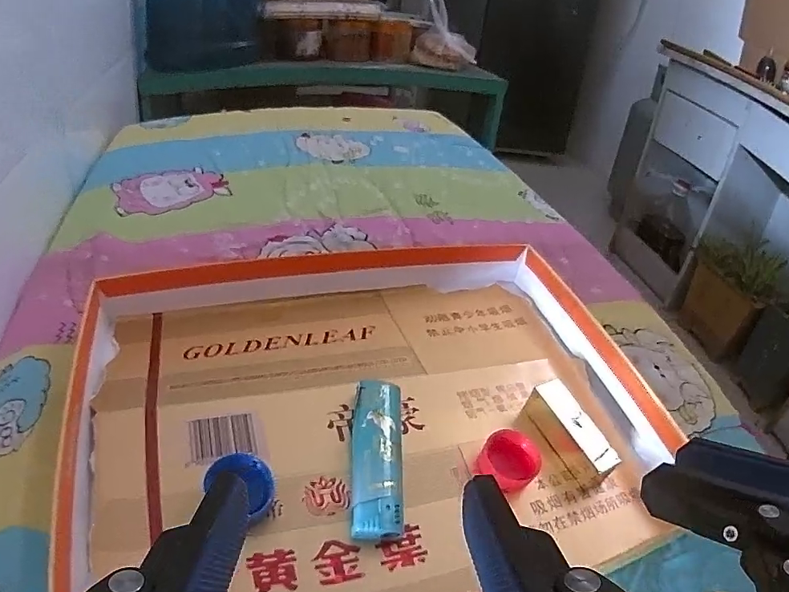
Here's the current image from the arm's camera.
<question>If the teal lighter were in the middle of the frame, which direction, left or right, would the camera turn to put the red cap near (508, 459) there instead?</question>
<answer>Right</answer>
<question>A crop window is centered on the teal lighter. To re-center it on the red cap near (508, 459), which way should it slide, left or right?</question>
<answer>Right</answer>
